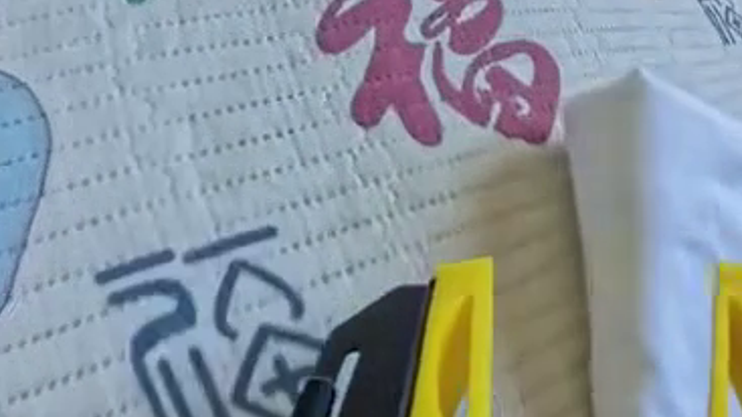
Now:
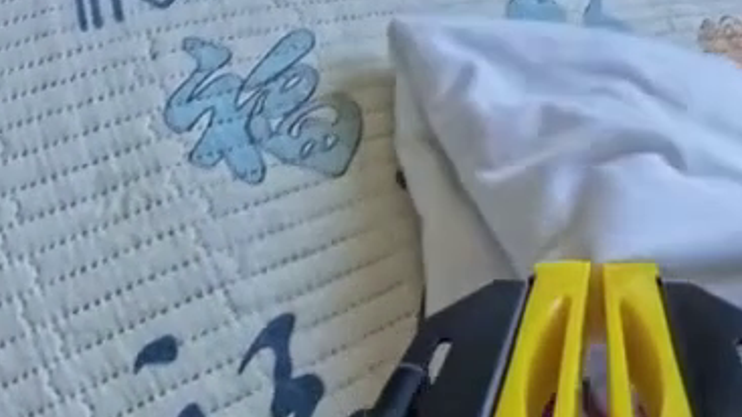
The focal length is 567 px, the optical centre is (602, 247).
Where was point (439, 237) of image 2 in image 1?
out of view
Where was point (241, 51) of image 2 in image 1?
out of view
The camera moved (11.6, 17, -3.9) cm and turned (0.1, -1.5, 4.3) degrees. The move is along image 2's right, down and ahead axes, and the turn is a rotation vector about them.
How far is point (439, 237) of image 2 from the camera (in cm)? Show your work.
Same point in image 1: out of view, so can't triangulate
Depth by eye ≈ 23.2 cm
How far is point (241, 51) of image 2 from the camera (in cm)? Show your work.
Same point in image 1: out of view, so can't triangulate
Depth by eye ≈ 21.7 cm
